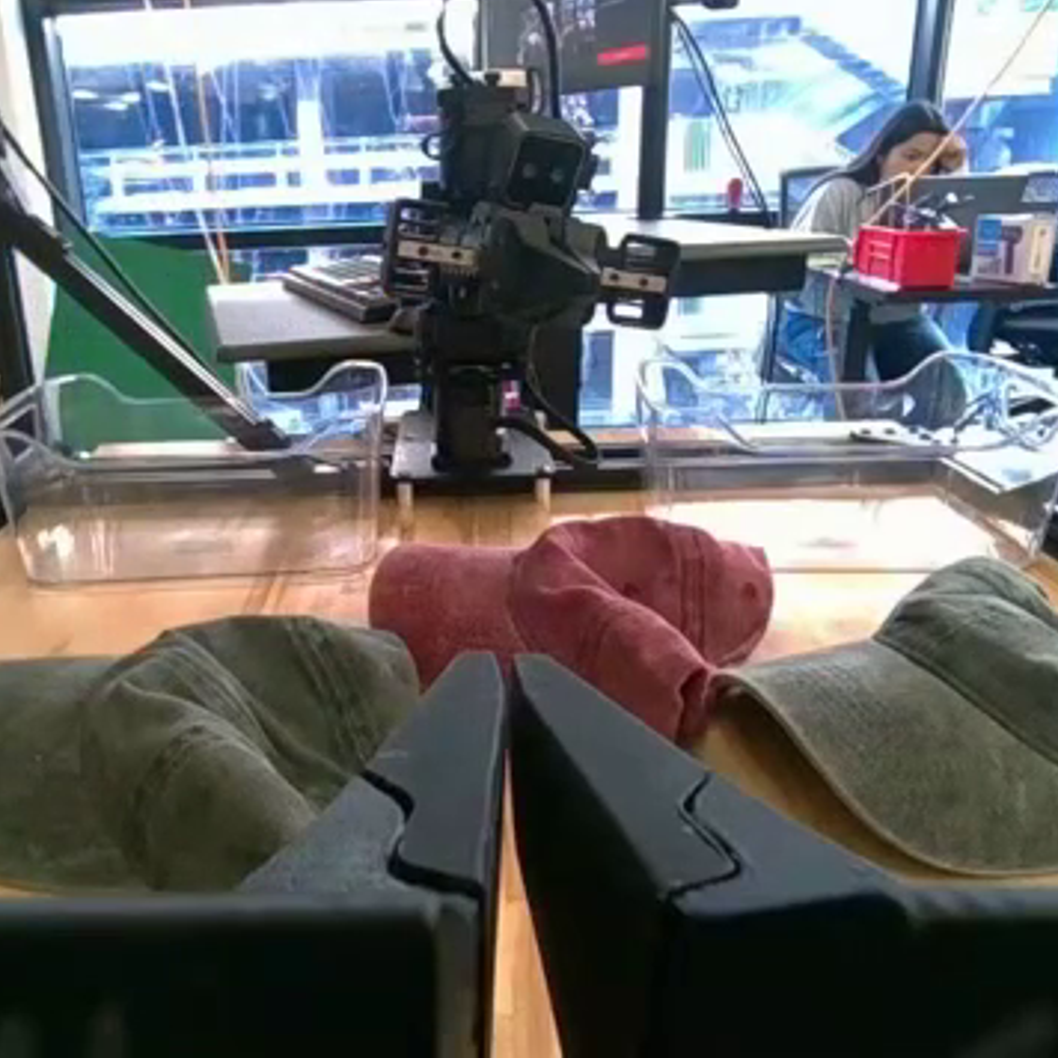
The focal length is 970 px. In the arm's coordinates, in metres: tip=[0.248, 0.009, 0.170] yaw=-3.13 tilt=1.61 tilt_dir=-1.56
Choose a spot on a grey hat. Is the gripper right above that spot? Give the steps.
Grey hat: pixel (1023, 759)
Going straight down, the gripper lands: below the picture
Gap right in the picture ~ 0.208 m
Gap up in the picture ~ 0.219 m
Picture right, in the arm's axes = (cos(yaw), sin(yaw)) = (cos(-3.13), sin(-3.13)) = (-1.000, -0.012)
Picture up, in the arm's axes = (-sin(yaw), cos(yaw)) = (0.012, -1.000)
Move = gap right * picture right + gap up * picture up = 0.208 * (-1.000, -0.012) + 0.219 * (0.012, -1.000) = (-0.205, -0.221) m
Goal = tip + move = (0.248, 0.009) + (-0.205, -0.221) = (0.043, -0.212) m
Distance to move = sqrt((-0.205)**2 + (-0.221)**2) = 0.301 m
Lined up (within 0.02 m)? 0.301 >= 0.02, so no
